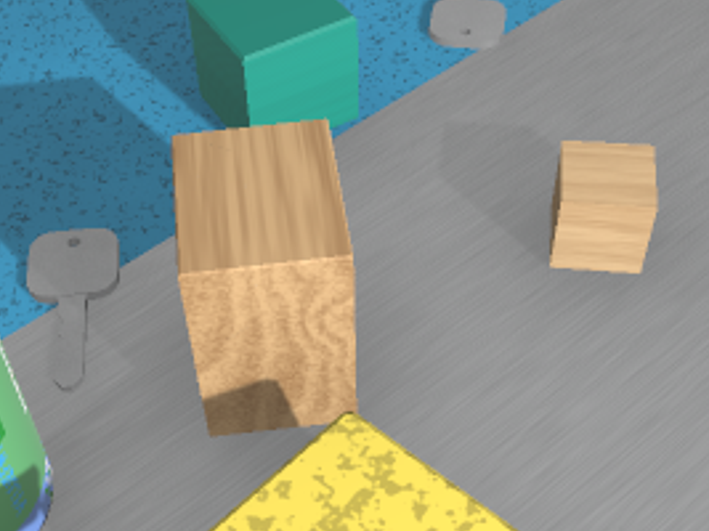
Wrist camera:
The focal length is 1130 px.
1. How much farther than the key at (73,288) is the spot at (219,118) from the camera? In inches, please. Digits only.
2.3
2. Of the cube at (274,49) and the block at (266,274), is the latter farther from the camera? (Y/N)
N
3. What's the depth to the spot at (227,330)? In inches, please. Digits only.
10.4
